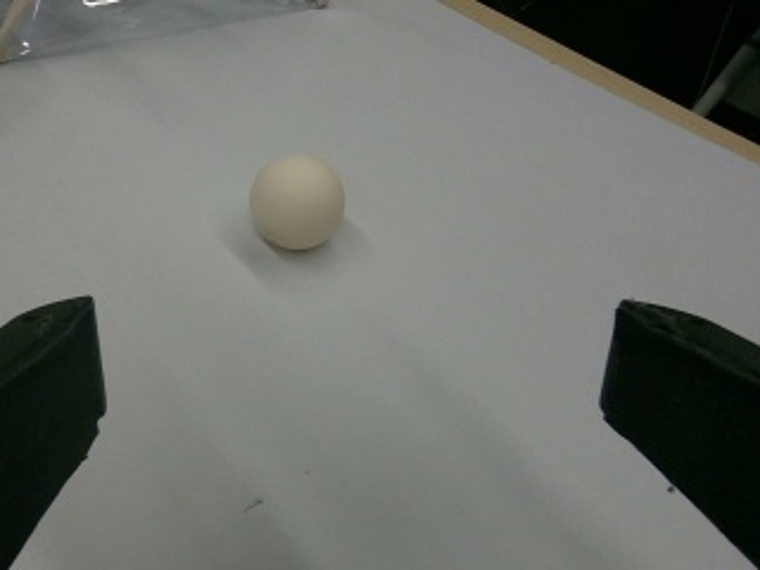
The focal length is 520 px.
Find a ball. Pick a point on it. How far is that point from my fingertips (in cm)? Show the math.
Where the fingertips would meet: at (348, 314), depth: about 11.2 cm
Ball: at (298, 200), depth: about 20.1 cm
Ahead = object depth - fingertip depth = 20.1 - 11.2 = 8.9 cm
Right of the fingertips: about -1.3 cm
Down from the fingertips: about -3.9 cm
Total distance = sqrt(ahead^2 + right^2 + down^2) = sqrt(8.9^2 + (-1.3)^2 + (-3.9)^2) = 9.8 cm
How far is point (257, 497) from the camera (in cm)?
15.6
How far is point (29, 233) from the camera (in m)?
0.211
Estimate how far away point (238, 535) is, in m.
0.148
